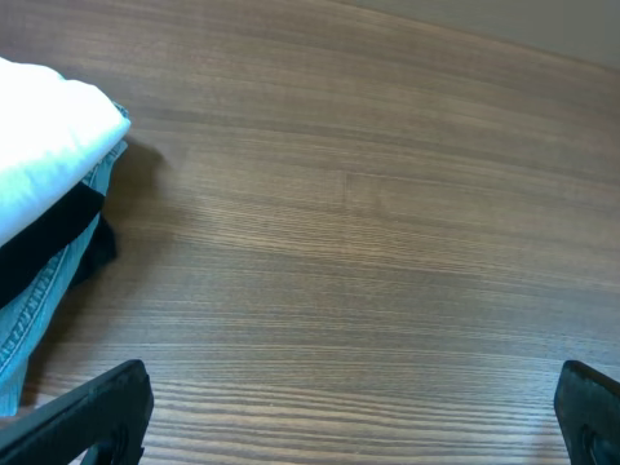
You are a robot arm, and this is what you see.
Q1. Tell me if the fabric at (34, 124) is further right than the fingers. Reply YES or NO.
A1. NO

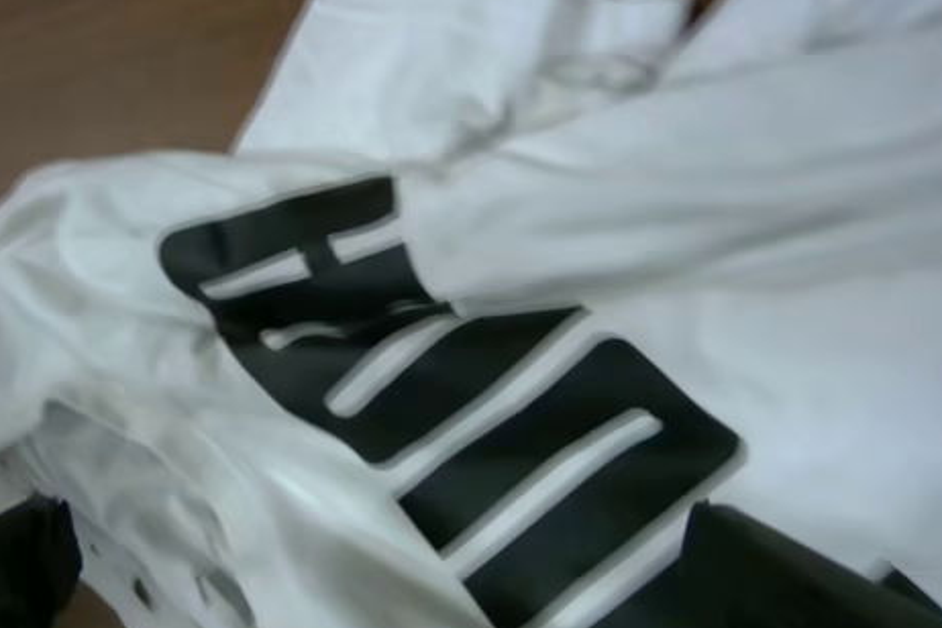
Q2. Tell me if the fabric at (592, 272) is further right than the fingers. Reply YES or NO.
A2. YES

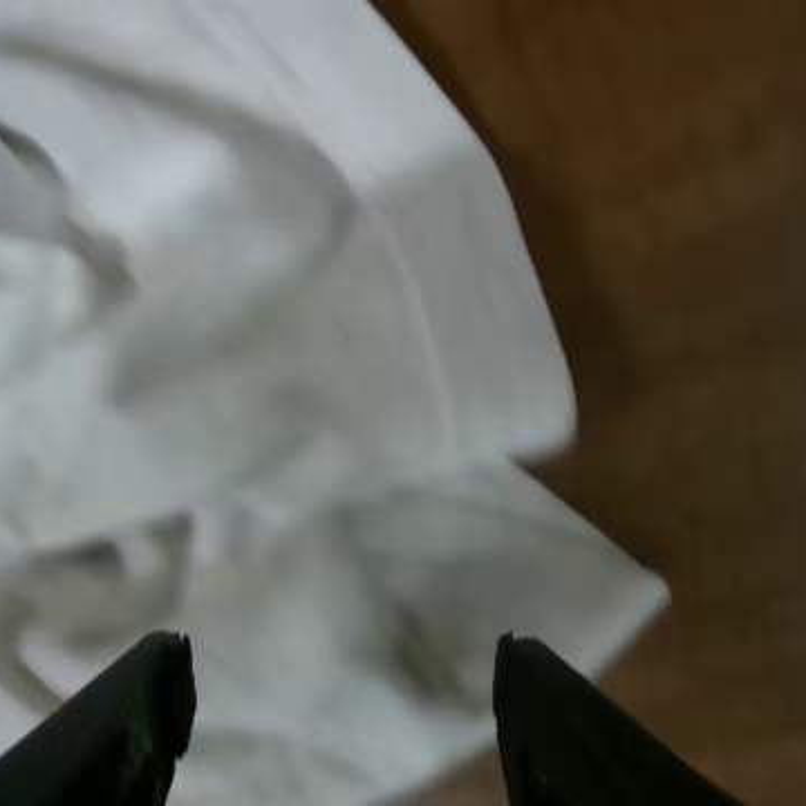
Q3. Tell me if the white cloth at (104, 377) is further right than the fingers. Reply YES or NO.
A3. NO

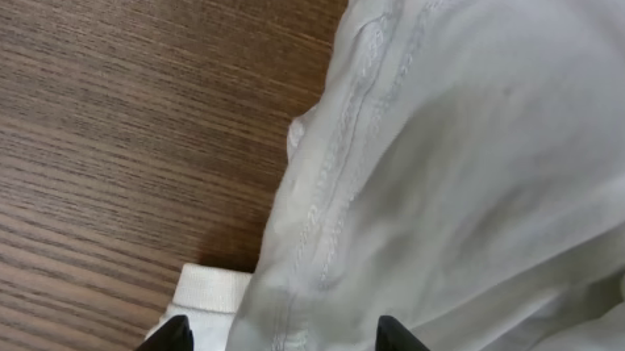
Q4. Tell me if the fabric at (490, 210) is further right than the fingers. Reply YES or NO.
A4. YES

